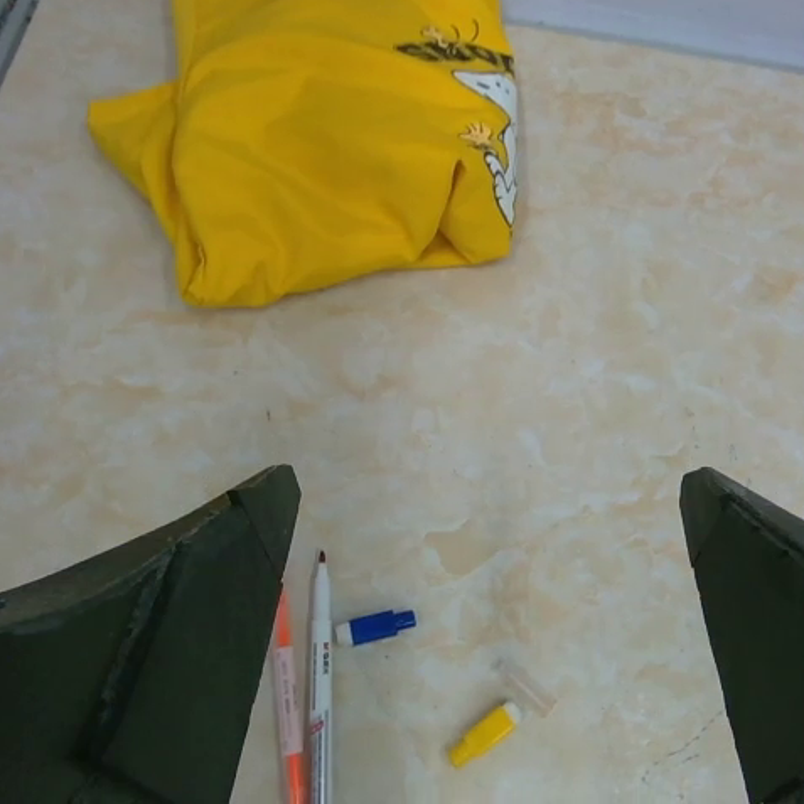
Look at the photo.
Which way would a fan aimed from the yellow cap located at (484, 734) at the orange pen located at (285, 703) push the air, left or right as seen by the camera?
left
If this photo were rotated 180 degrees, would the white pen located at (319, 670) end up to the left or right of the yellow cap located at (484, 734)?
right
